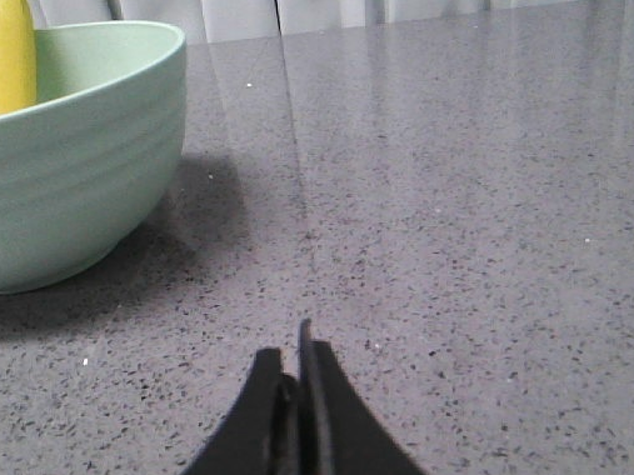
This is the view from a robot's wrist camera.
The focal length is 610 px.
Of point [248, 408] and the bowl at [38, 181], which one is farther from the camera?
The more distant is the bowl at [38, 181].

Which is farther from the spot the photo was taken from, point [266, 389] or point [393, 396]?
That's point [393, 396].

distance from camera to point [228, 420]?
The depth is 3.4 inches.

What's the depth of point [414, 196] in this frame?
Somewhere near 13.0 inches.

